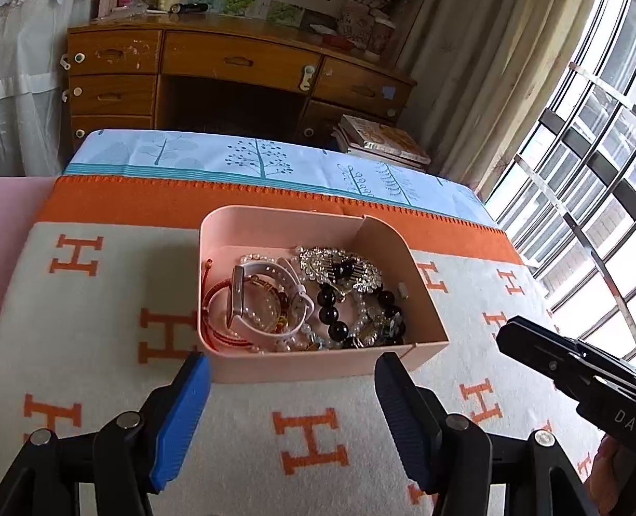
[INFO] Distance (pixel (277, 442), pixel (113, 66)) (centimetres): 109.4
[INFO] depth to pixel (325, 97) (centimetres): 97.3
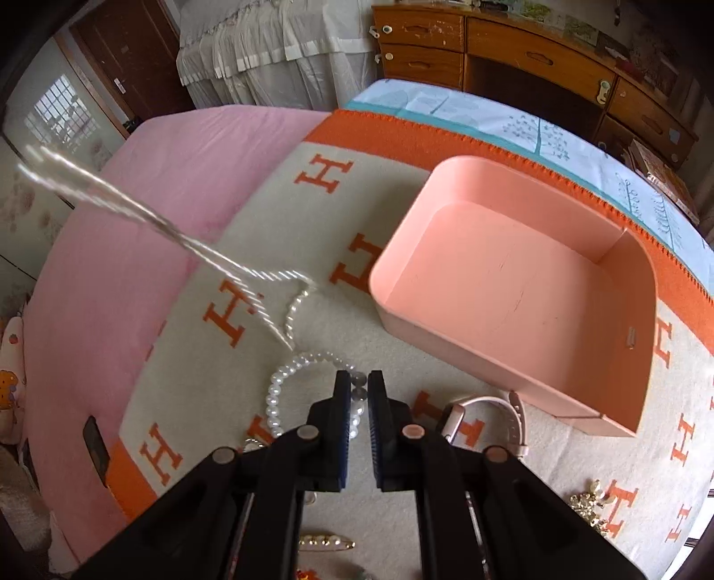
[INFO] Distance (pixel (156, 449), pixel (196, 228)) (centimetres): 39.9
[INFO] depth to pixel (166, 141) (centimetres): 65.5
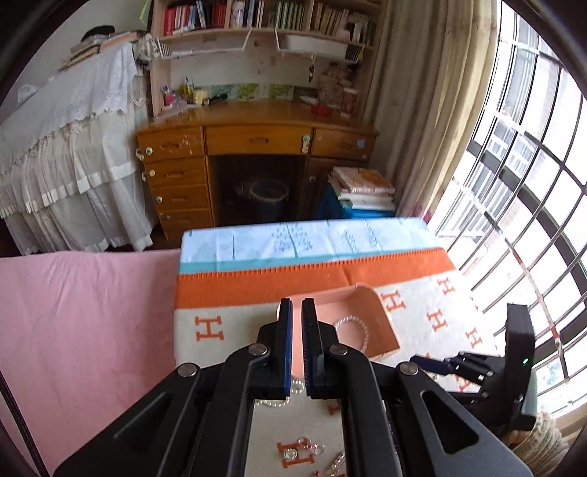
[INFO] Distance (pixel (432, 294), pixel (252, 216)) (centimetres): 113.3
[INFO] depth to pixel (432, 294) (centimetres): 42.9
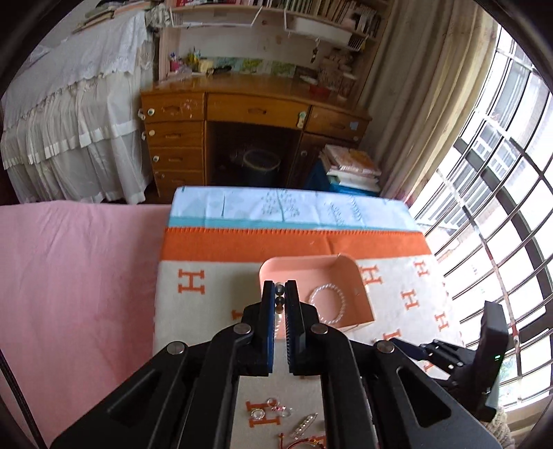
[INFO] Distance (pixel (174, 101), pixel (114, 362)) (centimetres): 102.8
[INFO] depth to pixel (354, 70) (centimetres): 99.1
